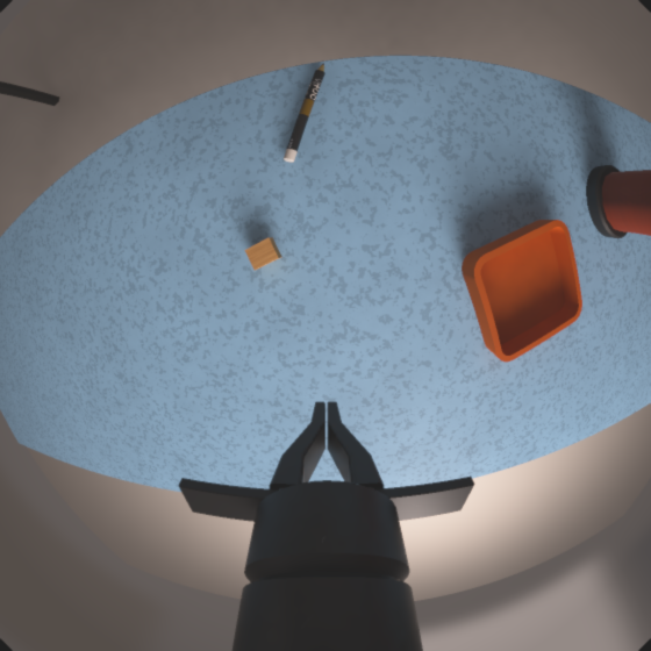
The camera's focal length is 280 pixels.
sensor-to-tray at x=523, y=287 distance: 23.8 cm
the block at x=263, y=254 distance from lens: 23.4 cm
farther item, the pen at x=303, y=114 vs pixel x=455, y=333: pixel x=455, y=333
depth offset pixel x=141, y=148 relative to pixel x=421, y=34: -50.6 cm
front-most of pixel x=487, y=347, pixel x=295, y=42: pixel x=487, y=347
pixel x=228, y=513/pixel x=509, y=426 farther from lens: pixel x=509, y=426
